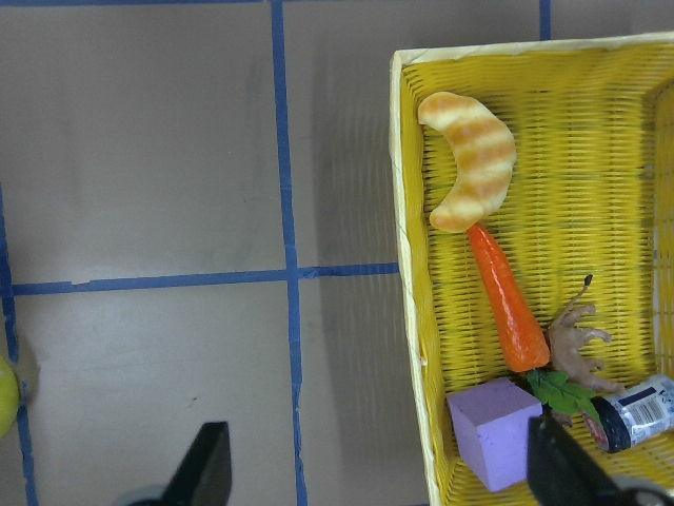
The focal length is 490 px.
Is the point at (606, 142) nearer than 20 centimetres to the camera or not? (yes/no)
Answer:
No
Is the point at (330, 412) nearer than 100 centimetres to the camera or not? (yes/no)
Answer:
Yes
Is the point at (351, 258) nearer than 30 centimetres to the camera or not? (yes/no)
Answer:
No
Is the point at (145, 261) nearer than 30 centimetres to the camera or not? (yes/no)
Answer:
No
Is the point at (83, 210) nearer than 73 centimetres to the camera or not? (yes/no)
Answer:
Yes
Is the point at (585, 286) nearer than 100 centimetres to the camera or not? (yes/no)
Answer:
Yes
